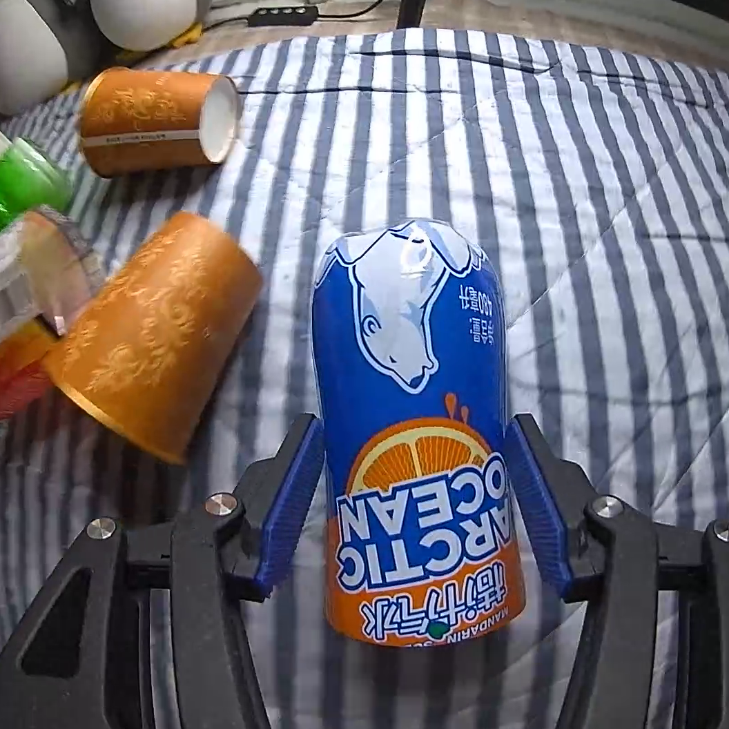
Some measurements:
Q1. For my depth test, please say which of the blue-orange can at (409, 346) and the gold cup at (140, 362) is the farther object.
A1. the gold cup

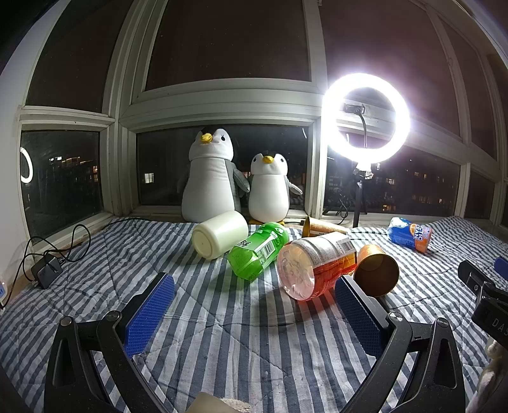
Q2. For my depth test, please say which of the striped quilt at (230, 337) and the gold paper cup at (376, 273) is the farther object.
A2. the gold paper cup

